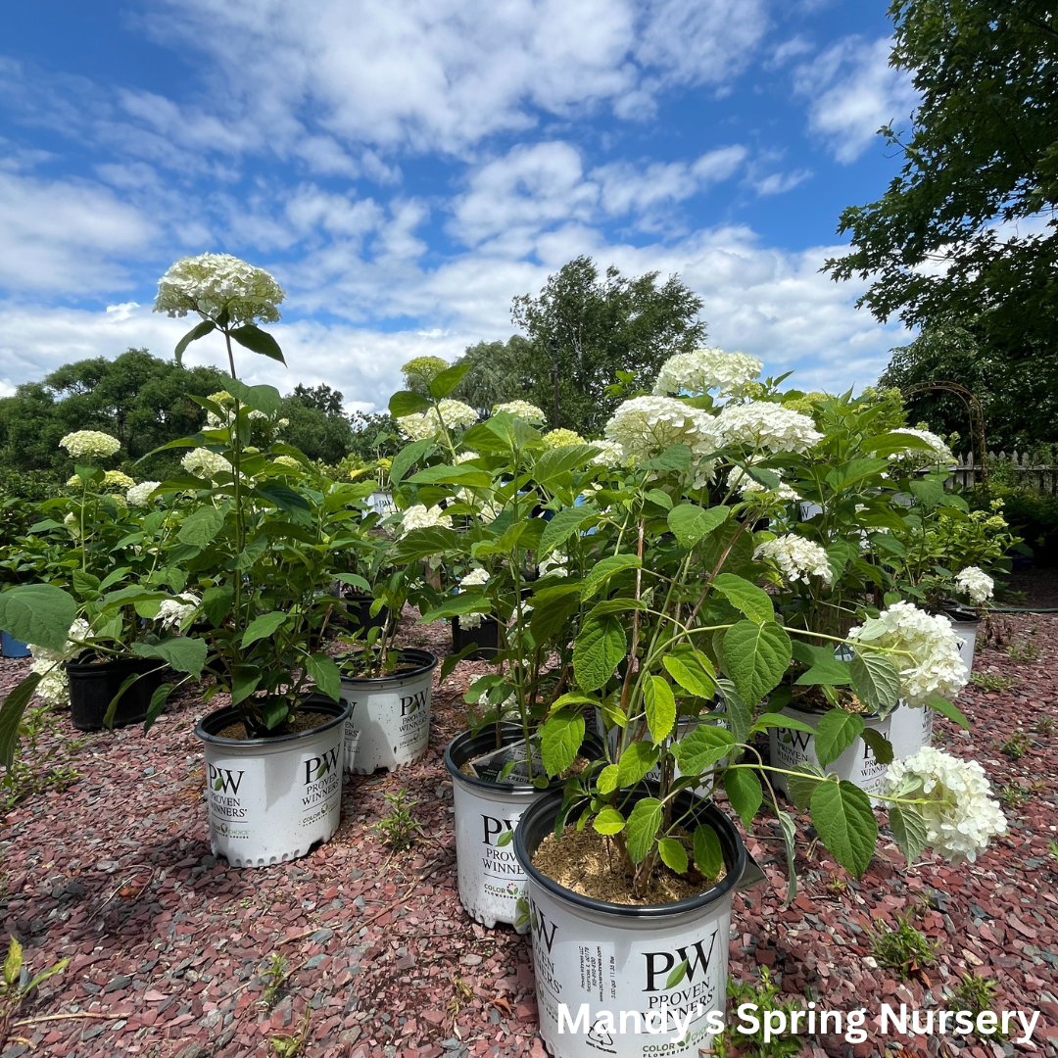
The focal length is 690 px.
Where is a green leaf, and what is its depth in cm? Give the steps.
Pixel: (845, 823)
Edge pixels: (828, 780), (862, 874)
Apparent span = sqrt((862 - 828)^2 + (874 - 780)^2) = 100 px
Actual span: about 11.1 cm
Depth = focal length * actual span / apparent span = 690 * 11.1 / 100 = 76.6 cm
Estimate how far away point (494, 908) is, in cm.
118.5
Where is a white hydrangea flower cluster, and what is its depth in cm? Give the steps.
Pixel: (219, 289)
Edge pixels: (158, 283), (286, 295)
Apparent span = sqrt((286 - 158)^2 + (295 - 283)^2) = 129 px
Actual span: about 21.9 cm
Depth = focal length * actual span / apparent span = 690 * 21.9 / 129 = 117.1 cm
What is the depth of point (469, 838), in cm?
119.7
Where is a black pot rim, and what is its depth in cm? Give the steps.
Pixel: (632, 909)
Edge pixels: (515, 854), (744, 869)
Apparent span = sqrt((744 - 515)^2 + (869 - 854)^2) = 229 px
Actual span: about 29.9 cm
Depth = focal length * actual span / apparent span = 690 * 29.9 / 229 = 90.1 cm
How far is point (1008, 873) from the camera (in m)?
1.32
